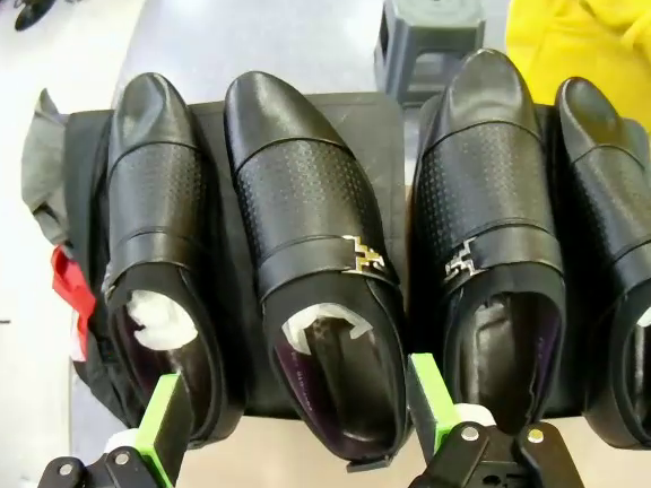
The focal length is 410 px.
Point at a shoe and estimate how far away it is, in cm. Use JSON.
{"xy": [328, 289], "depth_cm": 20.6}
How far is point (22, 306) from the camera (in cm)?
150.0
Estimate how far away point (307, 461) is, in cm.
36.2
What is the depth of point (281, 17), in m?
1.545
